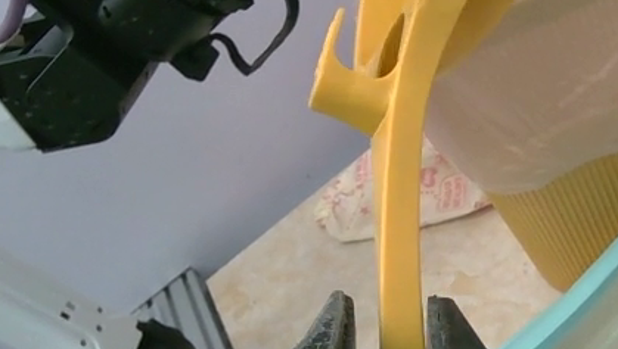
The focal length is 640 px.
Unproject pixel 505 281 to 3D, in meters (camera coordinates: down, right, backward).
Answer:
(0.104, 0.190, -0.593)

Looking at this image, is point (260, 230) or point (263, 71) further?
point (260, 230)

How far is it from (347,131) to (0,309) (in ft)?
1.746

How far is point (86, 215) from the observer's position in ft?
2.863

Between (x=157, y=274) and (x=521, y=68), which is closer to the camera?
(x=521, y=68)

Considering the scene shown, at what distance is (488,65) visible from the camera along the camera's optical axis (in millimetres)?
365

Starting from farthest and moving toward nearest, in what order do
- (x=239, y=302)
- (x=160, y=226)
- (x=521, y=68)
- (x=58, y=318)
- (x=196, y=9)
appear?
(x=160, y=226)
(x=239, y=302)
(x=58, y=318)
(x=521, y=68)
(x=196, y=9)

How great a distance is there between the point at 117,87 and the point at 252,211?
59.4 centimetres

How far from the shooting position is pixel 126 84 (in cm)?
36.0

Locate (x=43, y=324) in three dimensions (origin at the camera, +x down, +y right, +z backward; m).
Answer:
(0.122, -0.211, -0.548)

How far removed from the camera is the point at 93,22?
0.348m

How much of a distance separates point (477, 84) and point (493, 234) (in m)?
0.308

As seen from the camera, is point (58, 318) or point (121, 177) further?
point (121, 177)

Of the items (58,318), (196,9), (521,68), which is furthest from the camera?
(58,318)

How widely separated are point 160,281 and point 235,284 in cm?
14.2

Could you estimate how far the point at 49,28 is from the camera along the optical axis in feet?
1.233

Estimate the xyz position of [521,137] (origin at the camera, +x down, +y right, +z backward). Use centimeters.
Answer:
(-2.4, 13.4, -39.0)

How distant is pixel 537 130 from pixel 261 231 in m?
0.623

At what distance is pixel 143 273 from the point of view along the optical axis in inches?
36.44

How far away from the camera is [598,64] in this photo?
34.7 centimetres

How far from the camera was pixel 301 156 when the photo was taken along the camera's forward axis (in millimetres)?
937

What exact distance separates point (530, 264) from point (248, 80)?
1.497ft

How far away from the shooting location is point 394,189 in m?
0.127
